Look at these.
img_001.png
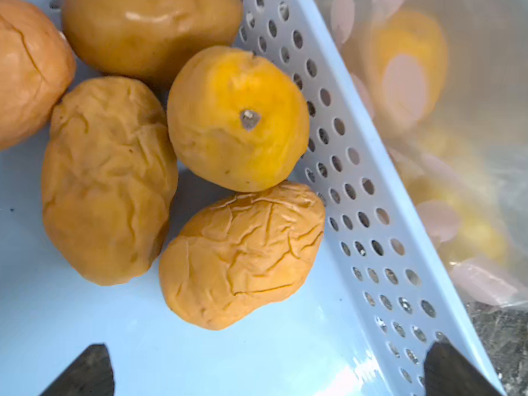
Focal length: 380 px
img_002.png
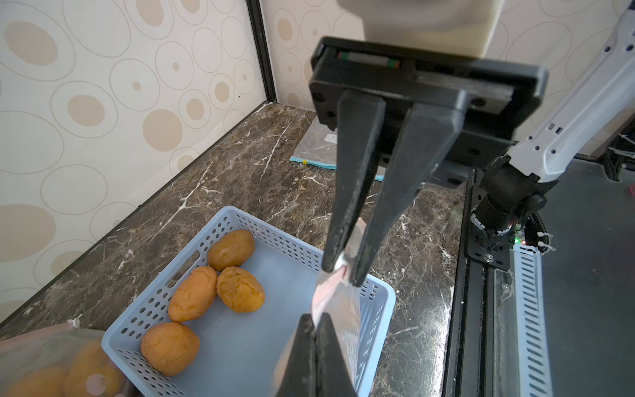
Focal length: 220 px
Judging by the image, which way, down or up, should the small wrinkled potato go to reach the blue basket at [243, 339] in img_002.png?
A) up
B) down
B) down
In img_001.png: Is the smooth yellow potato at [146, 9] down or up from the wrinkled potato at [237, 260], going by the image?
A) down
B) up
B) up
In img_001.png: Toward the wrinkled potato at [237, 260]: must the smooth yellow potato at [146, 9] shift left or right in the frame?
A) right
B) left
A) right
